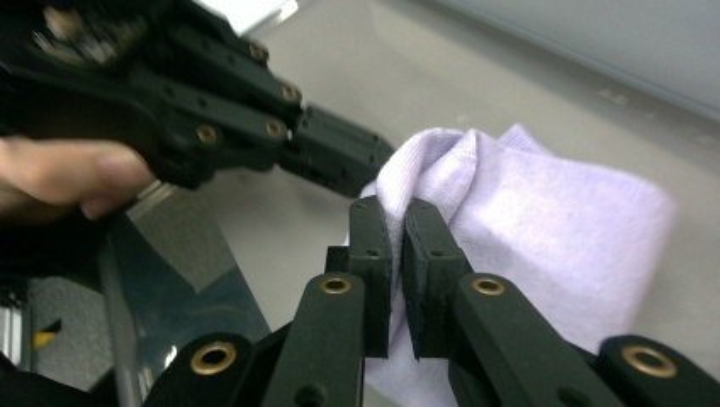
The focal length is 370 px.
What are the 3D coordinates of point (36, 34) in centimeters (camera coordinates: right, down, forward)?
(-8.7, -4.6, 9.9)

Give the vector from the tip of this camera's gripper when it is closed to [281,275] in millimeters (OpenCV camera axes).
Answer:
(-41, 22, 42)

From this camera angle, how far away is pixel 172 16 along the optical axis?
0.131 meters

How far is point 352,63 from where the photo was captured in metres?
0.218

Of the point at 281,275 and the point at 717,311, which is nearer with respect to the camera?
the point at 717,311

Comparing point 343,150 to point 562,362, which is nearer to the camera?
point 562,362

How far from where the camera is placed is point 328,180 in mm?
143

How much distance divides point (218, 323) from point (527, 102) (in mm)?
164

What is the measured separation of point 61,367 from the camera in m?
1.005

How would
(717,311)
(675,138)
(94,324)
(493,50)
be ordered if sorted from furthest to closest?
(94,324) > (493,50) > (675,138) > (717,311)

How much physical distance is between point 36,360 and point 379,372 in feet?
4.551

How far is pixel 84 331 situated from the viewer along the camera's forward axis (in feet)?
3.414

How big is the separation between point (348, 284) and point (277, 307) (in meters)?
0.090

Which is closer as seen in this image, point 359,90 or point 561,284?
point 561,284

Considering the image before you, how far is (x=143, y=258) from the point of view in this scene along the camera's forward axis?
182mm

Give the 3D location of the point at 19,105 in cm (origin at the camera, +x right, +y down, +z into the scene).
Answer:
(-9.1, -2.6, 9.8)

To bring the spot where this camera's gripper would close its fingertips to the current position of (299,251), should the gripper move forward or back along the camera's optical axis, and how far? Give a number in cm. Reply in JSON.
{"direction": "forward", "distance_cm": 4.6}

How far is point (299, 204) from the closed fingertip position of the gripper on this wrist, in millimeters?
70

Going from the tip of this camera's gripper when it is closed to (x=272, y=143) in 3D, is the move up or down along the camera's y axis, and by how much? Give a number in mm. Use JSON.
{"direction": "up", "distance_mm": 28}

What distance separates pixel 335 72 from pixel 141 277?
5.95 inches

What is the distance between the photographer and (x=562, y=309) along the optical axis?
0.271ft

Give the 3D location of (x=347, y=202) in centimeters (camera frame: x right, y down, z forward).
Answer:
(-0.5, -0.1, 16.5)

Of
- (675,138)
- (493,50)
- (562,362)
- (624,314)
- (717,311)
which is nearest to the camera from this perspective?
(562,362)

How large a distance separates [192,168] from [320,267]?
64 mm

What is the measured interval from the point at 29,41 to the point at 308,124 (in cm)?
7.9

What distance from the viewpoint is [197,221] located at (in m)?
0.185

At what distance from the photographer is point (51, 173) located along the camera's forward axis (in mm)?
105
